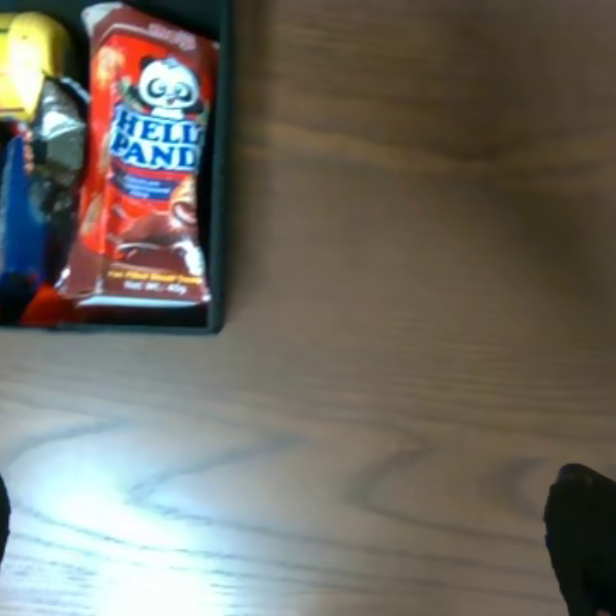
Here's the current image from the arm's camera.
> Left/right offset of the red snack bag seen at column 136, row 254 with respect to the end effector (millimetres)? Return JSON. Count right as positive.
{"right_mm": -67}
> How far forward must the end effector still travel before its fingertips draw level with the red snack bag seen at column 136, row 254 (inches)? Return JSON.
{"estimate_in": 7.0}
